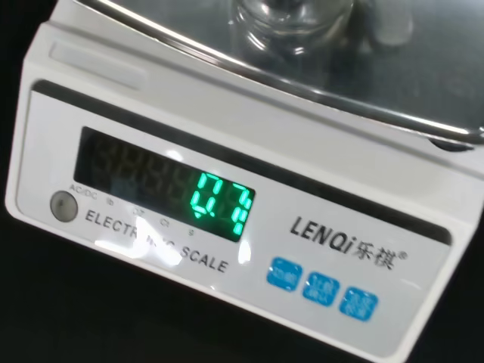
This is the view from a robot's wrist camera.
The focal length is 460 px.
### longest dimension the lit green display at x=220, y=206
roughly 76 mm

